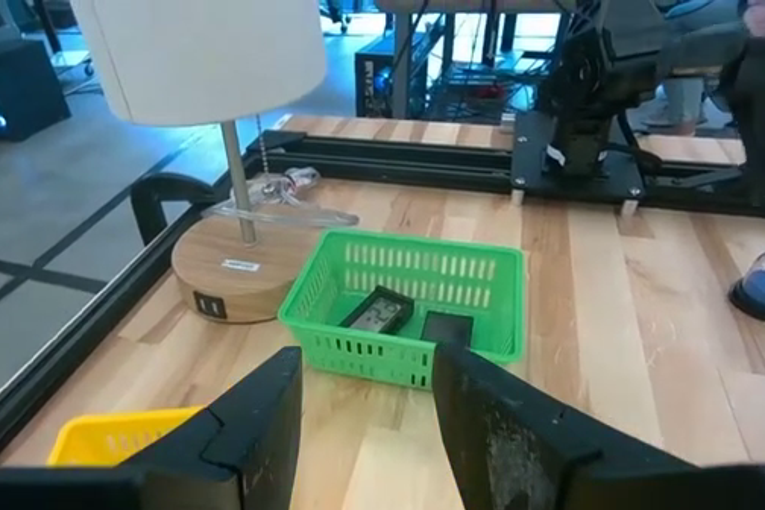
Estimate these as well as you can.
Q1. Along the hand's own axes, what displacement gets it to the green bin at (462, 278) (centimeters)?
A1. Right: 9.3 cm, down: 7.6 cm, forward: 26.4 cm

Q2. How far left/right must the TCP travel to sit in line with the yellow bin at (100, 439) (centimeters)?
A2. Left: 13.7 cm

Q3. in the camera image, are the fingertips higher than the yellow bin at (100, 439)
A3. Yes

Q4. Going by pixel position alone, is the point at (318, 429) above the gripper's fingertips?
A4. No

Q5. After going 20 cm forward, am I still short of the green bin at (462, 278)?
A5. Yes

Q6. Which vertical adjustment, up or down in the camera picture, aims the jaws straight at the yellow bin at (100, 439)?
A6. Down

